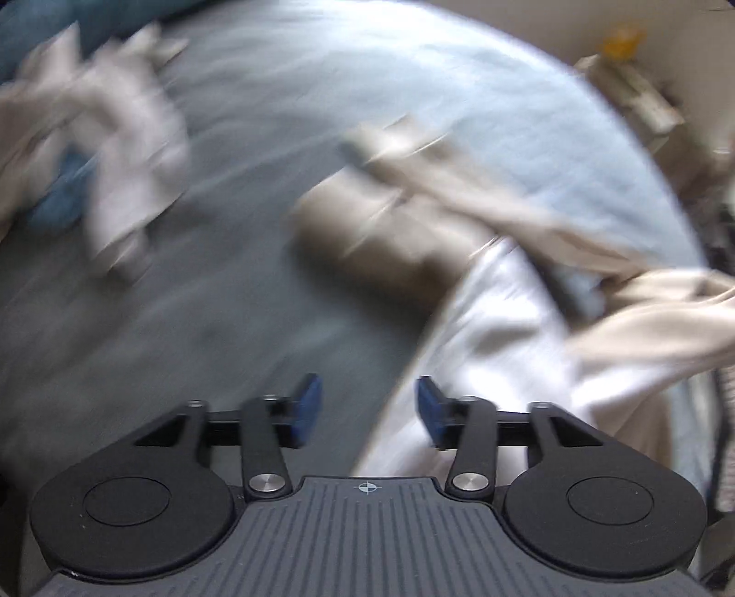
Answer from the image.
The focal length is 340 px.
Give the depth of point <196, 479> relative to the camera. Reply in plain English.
Looks like 6.0 cm.

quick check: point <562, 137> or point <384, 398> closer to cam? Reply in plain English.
Point <384, 398> is nearer.

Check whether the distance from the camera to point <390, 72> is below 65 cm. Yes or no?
Yes.

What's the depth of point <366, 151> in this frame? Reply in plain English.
It's about 37.3 cm away.

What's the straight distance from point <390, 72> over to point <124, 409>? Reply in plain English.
59.8 cm or so.

